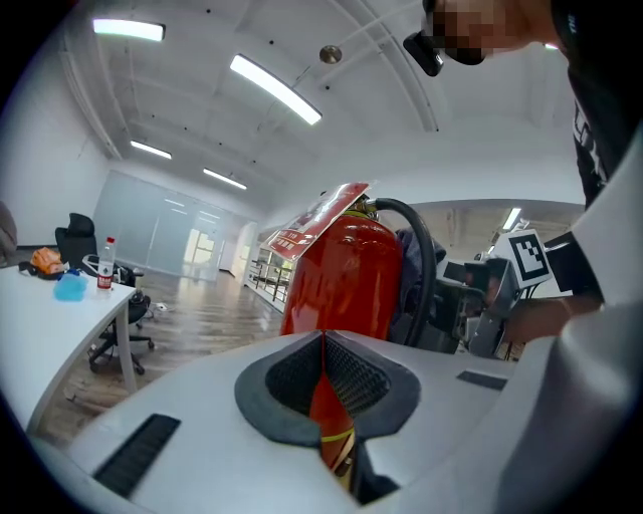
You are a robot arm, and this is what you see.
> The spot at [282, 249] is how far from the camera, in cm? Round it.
14 cm
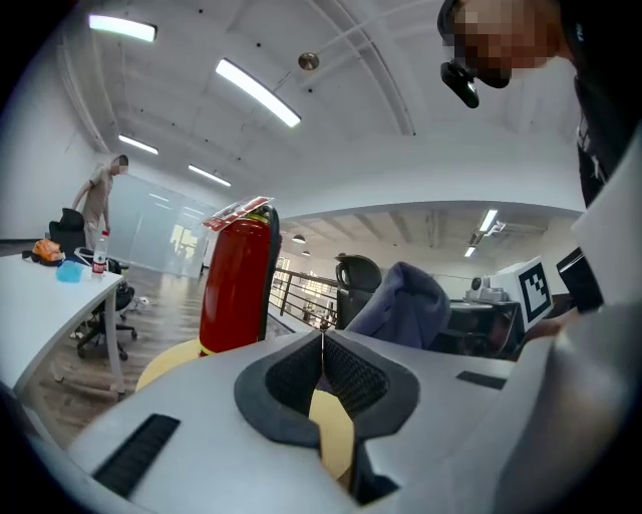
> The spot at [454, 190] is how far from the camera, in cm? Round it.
144 cm
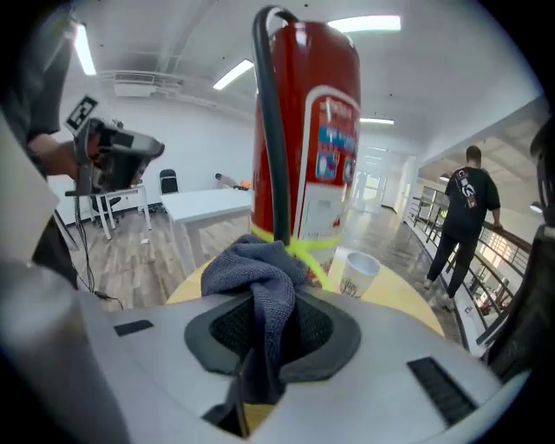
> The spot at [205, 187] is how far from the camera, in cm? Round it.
380 cm
